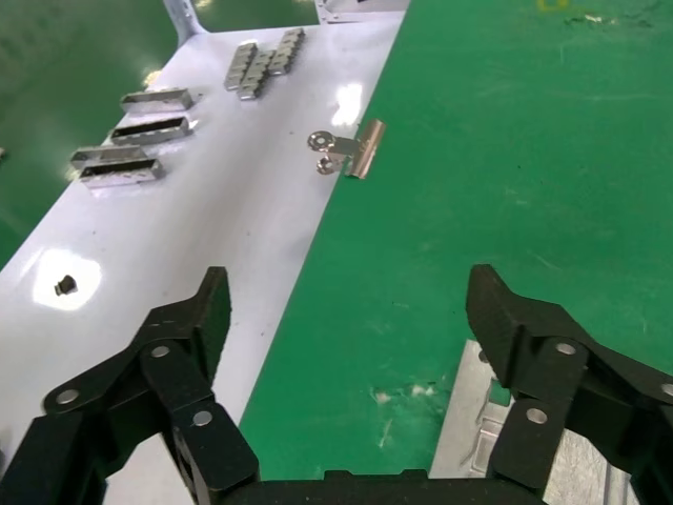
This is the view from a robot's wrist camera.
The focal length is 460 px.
Along the camera's viewing axis, pixel x=587, y=220 is 33.4 centimeters out.
Seen from the camera, pixel x=276, y=60 lies at a depth of 73.9 centimeters.
Pixel x=344, y=267 has a depth from the camera of 34.8 centimeters.
By my estimate, pixel x=79, y=317 is 52.9 centimeters from the camera.
The vector from pixel x=262, y=293 to pixel x=127, y=205 has a length of 27.2 centimeters.
